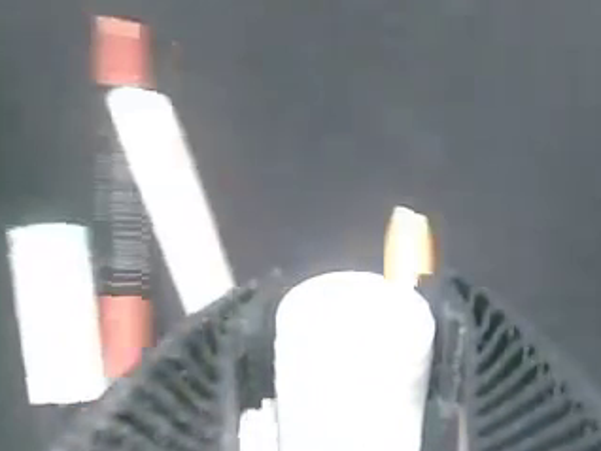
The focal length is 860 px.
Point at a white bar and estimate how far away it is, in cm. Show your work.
Pixel: (50, 253)
Opposite edges: (45, 225), (68, 403)
Span in the image = sqrt((68 - 45)^2 + (403 - 225)^2) = 179 px
Physical span ≈ 6.3 cm
Depth = focal length * physical span / span in the image = 860 * 6.3 / 179 = 30.3 cm
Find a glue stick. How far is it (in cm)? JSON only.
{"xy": [352, 329], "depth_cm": 11.5}
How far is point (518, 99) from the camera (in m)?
0.343
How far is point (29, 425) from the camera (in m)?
0.301
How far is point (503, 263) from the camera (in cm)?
33.6
